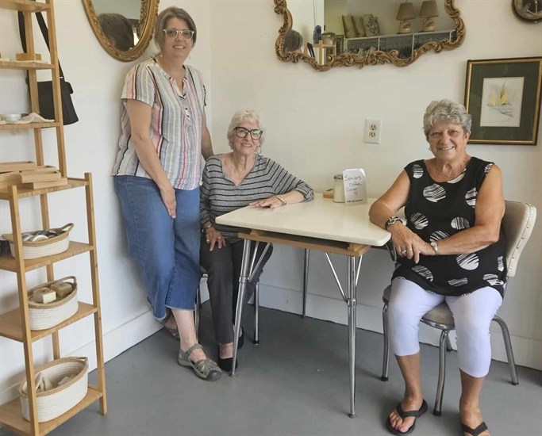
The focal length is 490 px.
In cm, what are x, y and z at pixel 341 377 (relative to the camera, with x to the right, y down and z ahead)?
(31, 70, 217)

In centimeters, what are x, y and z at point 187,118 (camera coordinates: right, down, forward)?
(-37, -44, 220)

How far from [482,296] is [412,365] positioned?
1.21ft

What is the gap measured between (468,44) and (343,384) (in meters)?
1.57

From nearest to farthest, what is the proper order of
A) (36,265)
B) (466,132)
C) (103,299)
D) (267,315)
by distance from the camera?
1. (36,265)
2. (466,132)
3. (103,299)
4. (267,315)

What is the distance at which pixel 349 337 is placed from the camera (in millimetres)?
1881

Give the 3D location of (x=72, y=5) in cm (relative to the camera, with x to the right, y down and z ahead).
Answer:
(-77, -82, 191)

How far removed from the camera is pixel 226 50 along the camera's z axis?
8.96ft

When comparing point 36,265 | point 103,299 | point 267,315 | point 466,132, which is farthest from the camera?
point 267,315

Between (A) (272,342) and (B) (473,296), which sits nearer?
(B) (473,296)

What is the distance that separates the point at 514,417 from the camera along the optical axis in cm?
189

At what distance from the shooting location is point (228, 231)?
2305 mm

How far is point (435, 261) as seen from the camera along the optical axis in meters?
1.89

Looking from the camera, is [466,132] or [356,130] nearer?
[466,132]

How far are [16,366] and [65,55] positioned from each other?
1199 millimetres

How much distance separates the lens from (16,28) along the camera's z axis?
67.4 inches

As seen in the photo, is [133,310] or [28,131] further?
[133,310]

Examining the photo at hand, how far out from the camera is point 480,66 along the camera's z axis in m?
2.12

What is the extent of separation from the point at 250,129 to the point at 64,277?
3.30ft

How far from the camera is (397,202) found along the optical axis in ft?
6.53

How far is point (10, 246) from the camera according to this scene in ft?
5.35

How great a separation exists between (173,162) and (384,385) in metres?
1.32

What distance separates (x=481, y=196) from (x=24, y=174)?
62.0 inches
